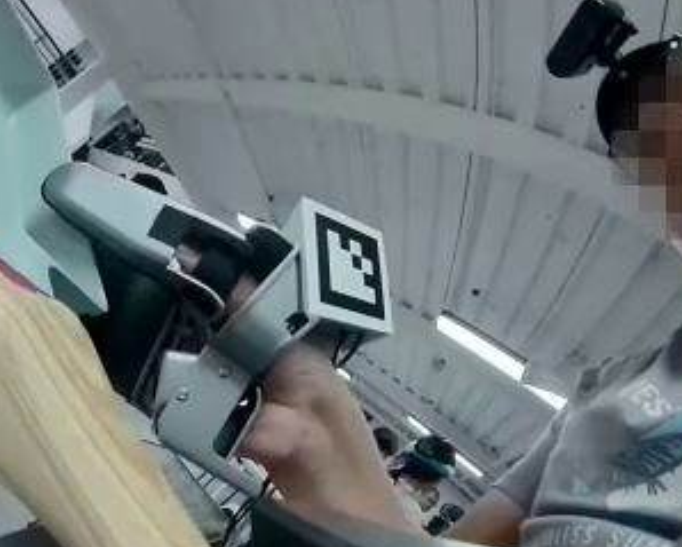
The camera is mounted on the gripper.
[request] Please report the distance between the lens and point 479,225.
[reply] 2340 mm.
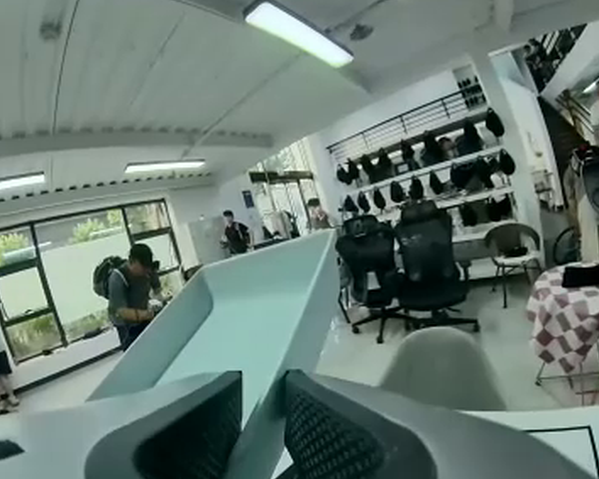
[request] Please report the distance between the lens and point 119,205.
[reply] 3976 mm.
